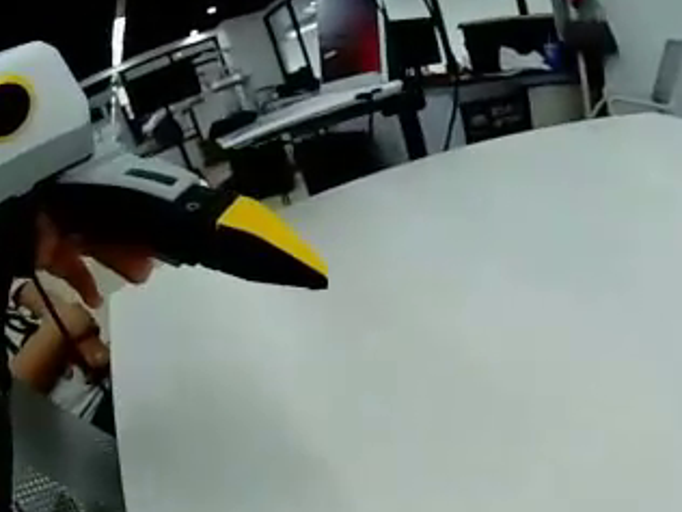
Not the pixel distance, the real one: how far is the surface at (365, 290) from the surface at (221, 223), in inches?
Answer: 6.6 in
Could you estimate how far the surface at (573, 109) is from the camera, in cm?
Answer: 192.2 cm
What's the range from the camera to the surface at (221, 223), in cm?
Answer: 16.4 cm
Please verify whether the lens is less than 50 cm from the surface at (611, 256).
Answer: yes
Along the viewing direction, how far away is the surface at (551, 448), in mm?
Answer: 162 mm
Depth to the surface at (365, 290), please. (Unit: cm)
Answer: 31.6 cm
